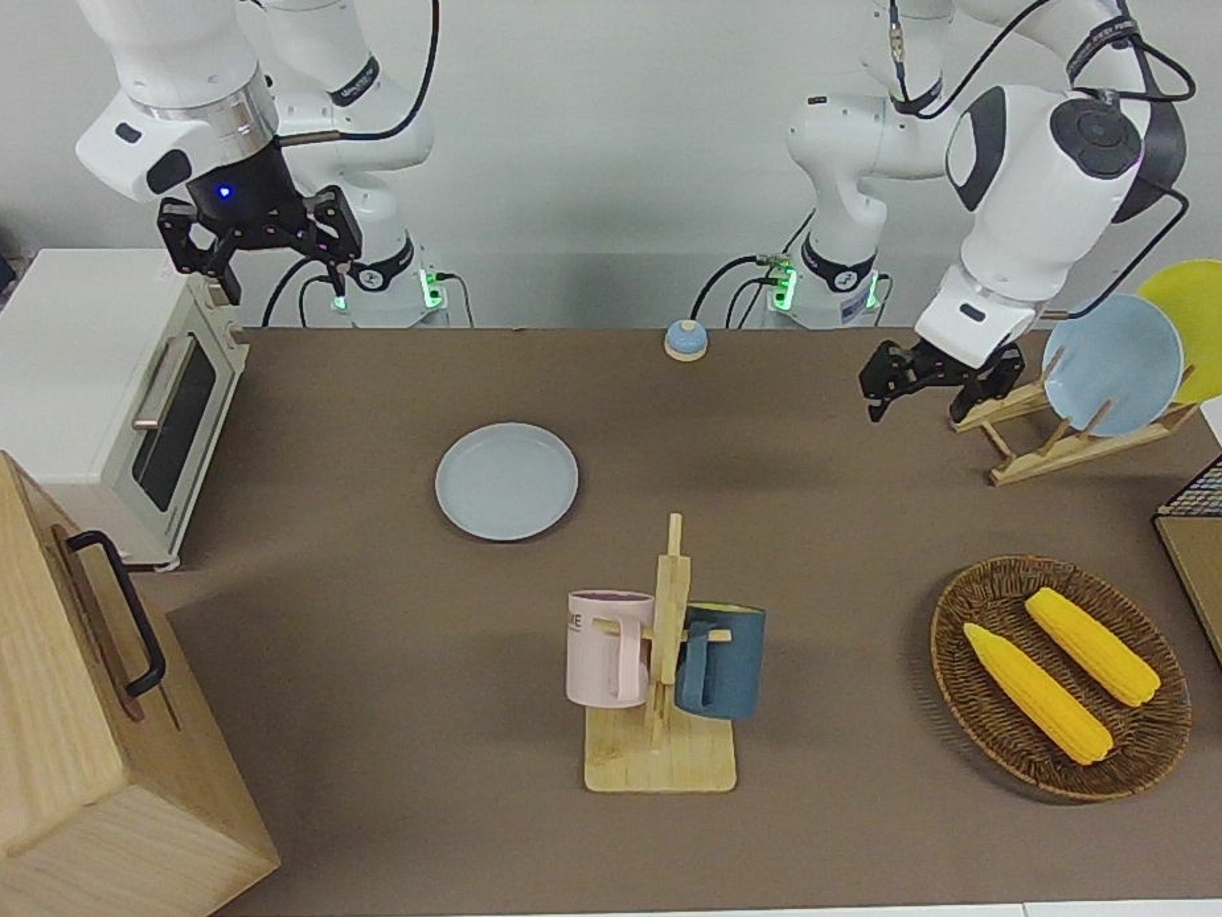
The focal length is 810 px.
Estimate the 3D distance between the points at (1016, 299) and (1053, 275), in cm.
3.1
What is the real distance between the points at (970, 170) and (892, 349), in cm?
17.6
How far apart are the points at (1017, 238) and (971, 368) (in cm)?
14.8
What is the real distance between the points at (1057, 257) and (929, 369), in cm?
17.7
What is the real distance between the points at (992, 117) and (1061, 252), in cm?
12.6
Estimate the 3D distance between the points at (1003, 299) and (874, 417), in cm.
20.4
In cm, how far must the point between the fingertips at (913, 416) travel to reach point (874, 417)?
5.2
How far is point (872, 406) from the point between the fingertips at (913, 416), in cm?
6.0
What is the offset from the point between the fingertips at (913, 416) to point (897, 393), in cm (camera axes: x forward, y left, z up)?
-5.6, 3.6, 1.9
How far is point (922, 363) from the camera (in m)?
0.78
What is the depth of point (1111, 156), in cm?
57.3
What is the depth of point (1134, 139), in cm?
57.9
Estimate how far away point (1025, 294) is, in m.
0.66
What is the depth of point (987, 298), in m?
0.68
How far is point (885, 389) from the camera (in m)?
0.82
